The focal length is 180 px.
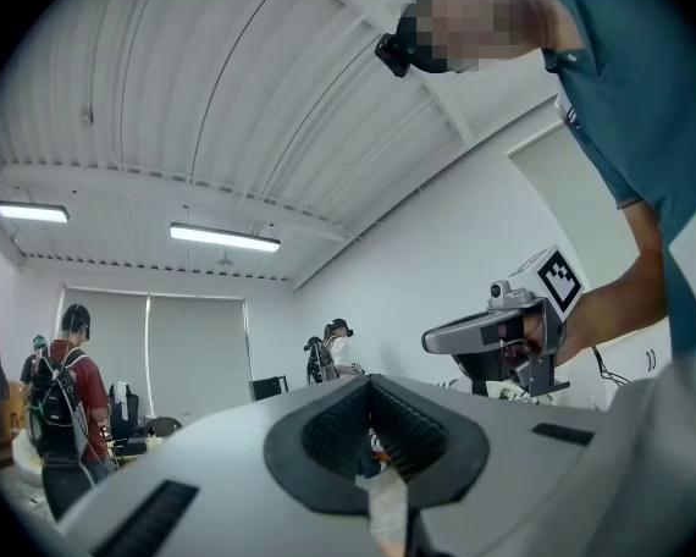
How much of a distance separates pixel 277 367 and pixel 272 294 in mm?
1403

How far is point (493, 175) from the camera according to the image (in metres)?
1.328

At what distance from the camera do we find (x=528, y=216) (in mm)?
1119

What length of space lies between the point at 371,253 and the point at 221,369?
3.079 meters

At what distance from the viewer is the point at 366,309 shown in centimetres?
245.2

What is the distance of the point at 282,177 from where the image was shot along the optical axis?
5.491ft

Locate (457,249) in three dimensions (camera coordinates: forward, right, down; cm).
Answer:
(161.0, 106.2, -28.7)

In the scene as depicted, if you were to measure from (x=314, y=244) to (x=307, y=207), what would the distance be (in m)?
0.834

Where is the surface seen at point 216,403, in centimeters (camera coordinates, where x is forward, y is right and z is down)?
(231.8, -216.0, 199.0)

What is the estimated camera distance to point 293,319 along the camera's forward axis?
12.135 ft

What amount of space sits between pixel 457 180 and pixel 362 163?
1.014 meters

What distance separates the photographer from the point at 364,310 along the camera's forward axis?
8.143ft

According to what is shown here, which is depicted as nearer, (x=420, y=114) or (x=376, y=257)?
(x=420, y=114)

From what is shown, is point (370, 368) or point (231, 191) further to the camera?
point (370, 368)

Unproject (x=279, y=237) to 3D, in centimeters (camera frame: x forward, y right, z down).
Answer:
(251.7, -97.5, -57.6)

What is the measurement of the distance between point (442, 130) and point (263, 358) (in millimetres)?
4133

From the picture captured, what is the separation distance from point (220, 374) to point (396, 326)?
293.6 centimetres

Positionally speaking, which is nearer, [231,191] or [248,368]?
[231,191]

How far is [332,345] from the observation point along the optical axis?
5.207 feet

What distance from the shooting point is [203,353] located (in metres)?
2.536

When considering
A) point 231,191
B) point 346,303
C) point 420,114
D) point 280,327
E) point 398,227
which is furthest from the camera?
point 280,327

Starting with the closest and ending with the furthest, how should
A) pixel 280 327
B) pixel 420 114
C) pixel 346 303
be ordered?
pixel 420 114, pixel 346 303, pixel 280 327

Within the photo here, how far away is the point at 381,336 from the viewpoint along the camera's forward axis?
7.321ft
